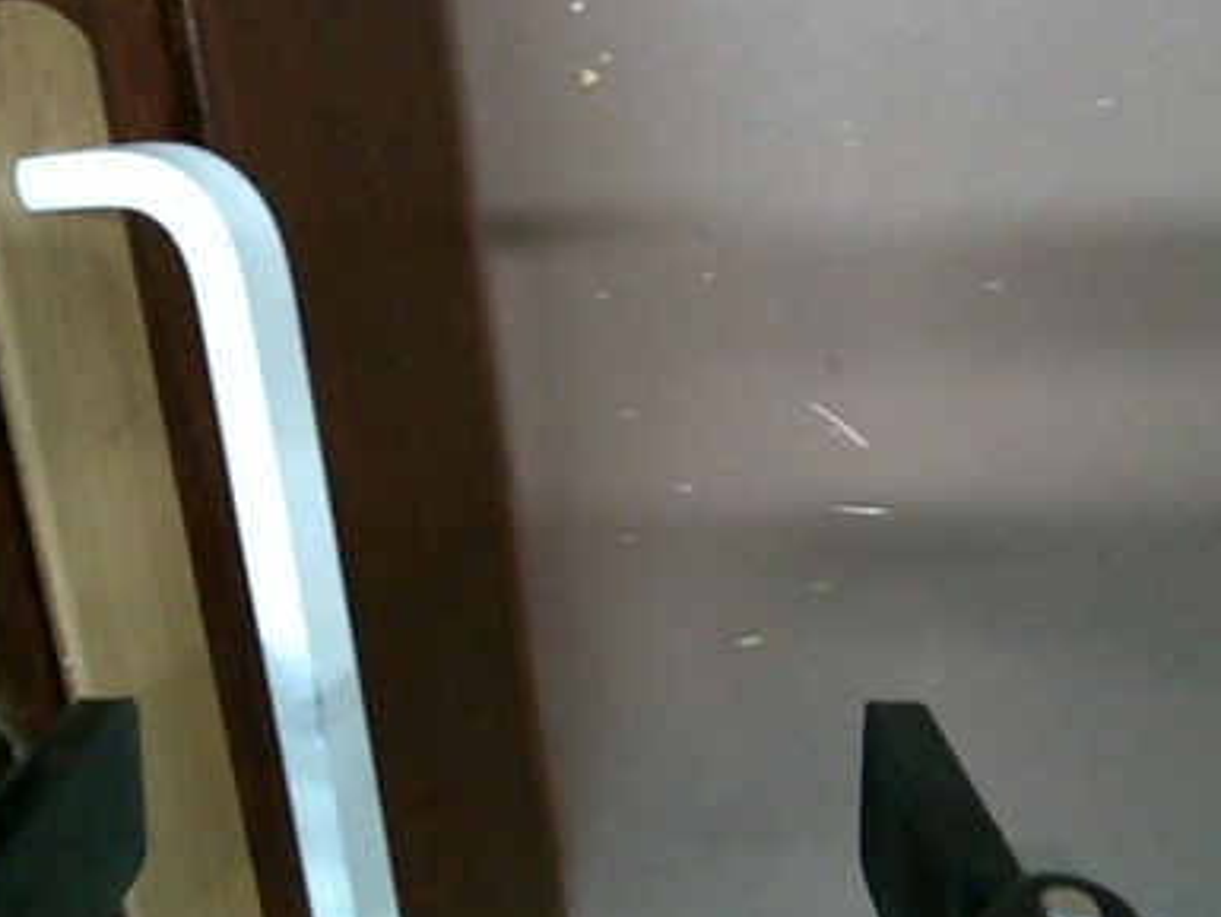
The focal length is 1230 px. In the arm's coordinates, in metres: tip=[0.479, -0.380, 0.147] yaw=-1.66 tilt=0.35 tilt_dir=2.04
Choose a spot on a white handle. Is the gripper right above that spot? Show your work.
White handle: at (188, 191)
Going straight down, the gripper lands at: (713, 378)
Gap right in the picture ≈ -0.040 m
Gap up in the picture ≈ 0.074 m
Picture right, in the arm's axes = (cos(yaw), sin(yaw)) = (cos(-1.66), sin(-1.66)) = (-0.089, -0.996)
Picture up, in the arm's axes = (-sin(yaw), cos(yaw)) = (0.996, -0.089)
Move = gap right · picture right + gap up · picture up = -0.040 · (-0.089, -0.996) + 0.074 · (0.996, -0.089) = (0.077, 0.033) m
New position = tip + move = (0.479, -0.380) + (0.077, 0.033) = (0.556, -0.347) m
Distance to move = √(0.077² + 0.033²) = 0.084 m
Lined up (within 0.02 m)? 0.084 ≥ 0.02, so no
